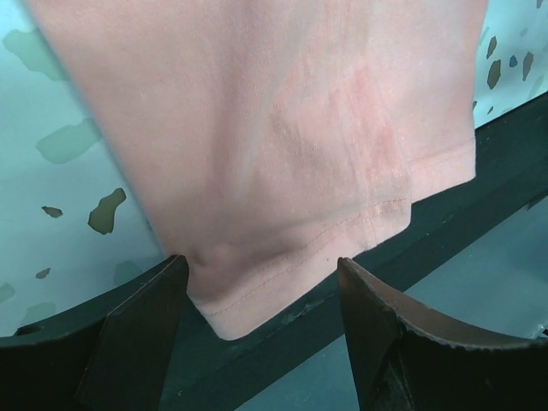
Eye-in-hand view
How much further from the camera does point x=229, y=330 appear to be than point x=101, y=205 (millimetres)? 43 millimetres
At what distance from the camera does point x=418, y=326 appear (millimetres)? 74 millimetres
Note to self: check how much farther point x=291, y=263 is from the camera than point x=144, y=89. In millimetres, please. 56 millimetres
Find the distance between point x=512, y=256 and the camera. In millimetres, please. 374 millimetres
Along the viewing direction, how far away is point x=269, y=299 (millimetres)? 168 millimetres
